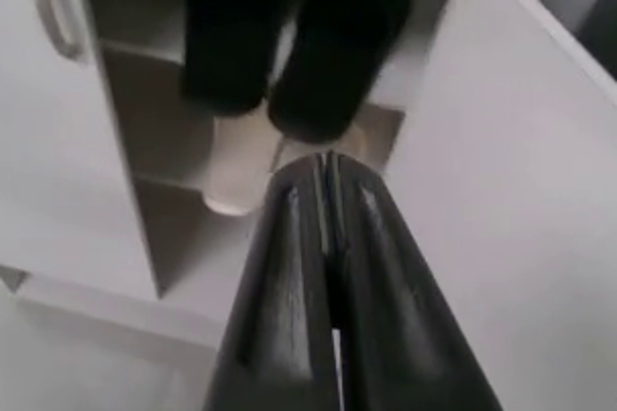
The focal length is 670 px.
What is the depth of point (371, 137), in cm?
84.1
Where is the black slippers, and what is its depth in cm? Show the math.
Position in the image: (339, 41)
Endpoints: (298, 25), (379, 67)
Apparent size = √((379 - 298)² + (67 - 25)²) = 91 px
Real size ≈ 9.3 cm
Distance from the camera = focal length · real size / apparent size = 670 · 9.3 / 91 = 68.5 cm
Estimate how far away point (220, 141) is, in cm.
87.9
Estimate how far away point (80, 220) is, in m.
0.855
